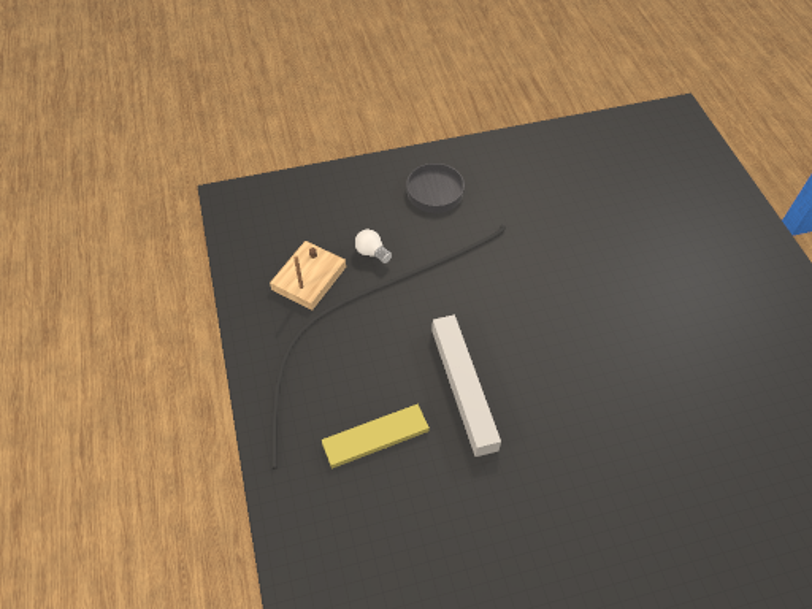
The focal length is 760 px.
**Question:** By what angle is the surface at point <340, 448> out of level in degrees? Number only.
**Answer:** 0

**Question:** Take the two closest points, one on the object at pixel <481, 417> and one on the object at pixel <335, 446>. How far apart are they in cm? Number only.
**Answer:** 3.5

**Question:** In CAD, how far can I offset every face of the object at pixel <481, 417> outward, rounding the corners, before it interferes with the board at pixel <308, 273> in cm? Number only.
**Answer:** 12.2

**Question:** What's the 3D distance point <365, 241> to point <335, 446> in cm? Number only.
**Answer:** 23.3

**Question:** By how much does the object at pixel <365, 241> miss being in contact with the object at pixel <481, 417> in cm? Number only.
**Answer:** 9.5

